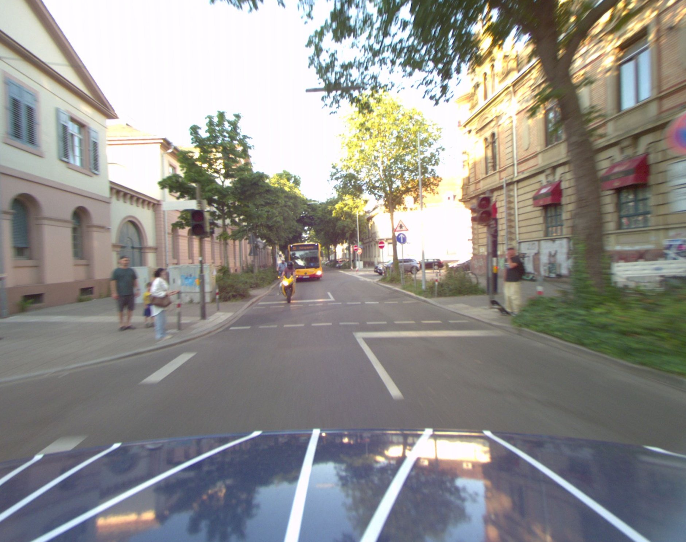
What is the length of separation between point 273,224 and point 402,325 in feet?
53.1

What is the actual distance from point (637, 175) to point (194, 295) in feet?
50.7

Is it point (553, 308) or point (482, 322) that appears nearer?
point (553, 308)

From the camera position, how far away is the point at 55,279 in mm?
11290

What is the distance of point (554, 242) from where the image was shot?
15.4m

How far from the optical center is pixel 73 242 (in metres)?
13.1

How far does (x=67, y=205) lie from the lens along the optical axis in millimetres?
11913

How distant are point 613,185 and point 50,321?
18.3 m

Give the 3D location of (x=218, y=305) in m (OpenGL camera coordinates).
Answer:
(-4.30, -1.19, -11.03)

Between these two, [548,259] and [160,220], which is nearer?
[548,259]

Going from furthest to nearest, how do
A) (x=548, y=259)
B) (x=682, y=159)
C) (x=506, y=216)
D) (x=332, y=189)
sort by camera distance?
(x=332, y=189) > (x=506, y=216) > (x=548, y=259) > (x=682, y=159)

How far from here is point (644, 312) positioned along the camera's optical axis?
20.9ft

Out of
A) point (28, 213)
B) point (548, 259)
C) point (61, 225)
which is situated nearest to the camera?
point (28, 213)

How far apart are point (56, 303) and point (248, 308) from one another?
270 inches

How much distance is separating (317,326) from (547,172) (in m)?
12.8

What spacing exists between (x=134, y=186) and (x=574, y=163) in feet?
73.6

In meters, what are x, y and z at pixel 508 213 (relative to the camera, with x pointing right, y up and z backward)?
(8.53, 3.01, -18.07)

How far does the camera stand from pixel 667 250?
10322 mm

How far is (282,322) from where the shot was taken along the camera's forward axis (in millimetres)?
9594

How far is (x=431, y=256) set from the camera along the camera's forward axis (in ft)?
158

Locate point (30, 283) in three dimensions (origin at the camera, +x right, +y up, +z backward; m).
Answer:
(-10.72, -0.44, -10.50)

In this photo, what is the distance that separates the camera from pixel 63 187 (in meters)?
11.7

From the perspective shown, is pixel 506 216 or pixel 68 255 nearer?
pixel 68 255
